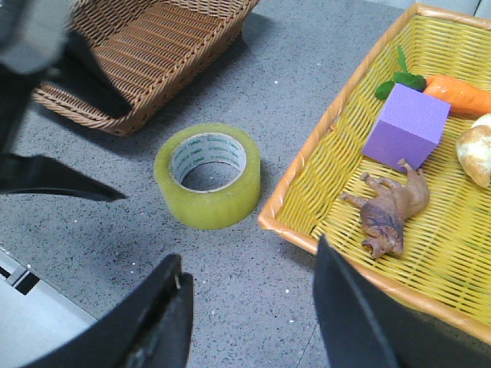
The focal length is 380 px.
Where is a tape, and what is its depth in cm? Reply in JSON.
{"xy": [208, 202], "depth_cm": 36.3}
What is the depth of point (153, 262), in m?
0.378
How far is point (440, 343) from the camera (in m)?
0.066
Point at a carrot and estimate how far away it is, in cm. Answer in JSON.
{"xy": [460, 92], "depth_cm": 43.3}
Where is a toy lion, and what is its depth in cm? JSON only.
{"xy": [391, 211], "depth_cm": 34.6}
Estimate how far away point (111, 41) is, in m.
0.598
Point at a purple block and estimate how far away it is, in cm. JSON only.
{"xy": [406, 126], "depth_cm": 37.3}
